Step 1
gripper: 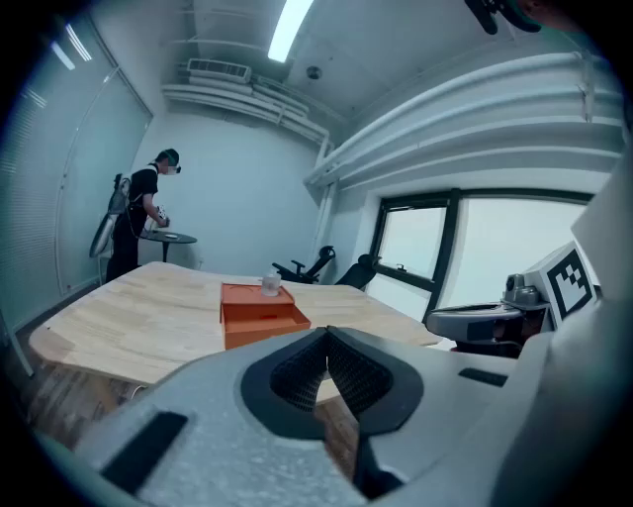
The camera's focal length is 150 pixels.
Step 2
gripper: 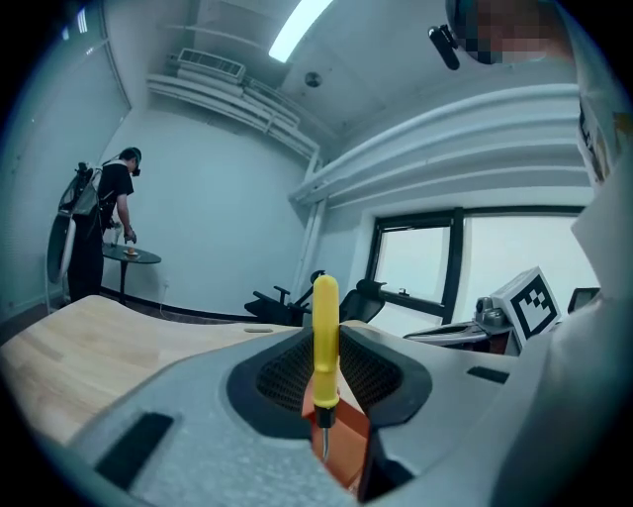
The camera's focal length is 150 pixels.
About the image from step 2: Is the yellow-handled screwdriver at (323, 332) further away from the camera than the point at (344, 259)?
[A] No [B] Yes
[A] No

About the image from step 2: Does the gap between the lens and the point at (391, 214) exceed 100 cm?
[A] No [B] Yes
[B] Yes

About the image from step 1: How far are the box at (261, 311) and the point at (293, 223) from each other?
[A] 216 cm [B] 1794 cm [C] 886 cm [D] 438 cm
[A] 216 cm

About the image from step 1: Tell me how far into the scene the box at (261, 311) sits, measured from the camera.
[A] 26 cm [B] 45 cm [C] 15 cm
[B] 45 cm

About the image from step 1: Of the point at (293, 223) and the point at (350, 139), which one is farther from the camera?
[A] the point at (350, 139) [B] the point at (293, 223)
[B] the point at (293, 223)

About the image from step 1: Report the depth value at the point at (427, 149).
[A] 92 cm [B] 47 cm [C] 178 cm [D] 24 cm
[A] 92 cm

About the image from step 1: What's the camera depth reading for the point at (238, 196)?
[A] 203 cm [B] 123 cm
[A] 203 cm

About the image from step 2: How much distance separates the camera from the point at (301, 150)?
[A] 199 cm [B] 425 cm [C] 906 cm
[A] 199 cm

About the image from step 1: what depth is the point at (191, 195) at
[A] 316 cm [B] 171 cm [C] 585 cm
[B] 171 cm

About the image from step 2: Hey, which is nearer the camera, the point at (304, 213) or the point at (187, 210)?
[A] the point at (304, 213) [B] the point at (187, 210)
[B] the point at (187, 210)

